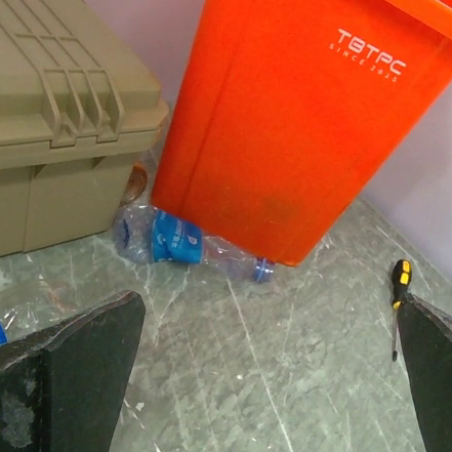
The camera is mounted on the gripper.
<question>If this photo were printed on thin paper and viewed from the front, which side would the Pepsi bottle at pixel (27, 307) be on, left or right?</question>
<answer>left</answer>
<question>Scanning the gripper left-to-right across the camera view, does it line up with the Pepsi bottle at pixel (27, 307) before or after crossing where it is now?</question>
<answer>before</answer>
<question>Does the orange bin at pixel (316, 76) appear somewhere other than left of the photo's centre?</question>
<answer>yes</answer>
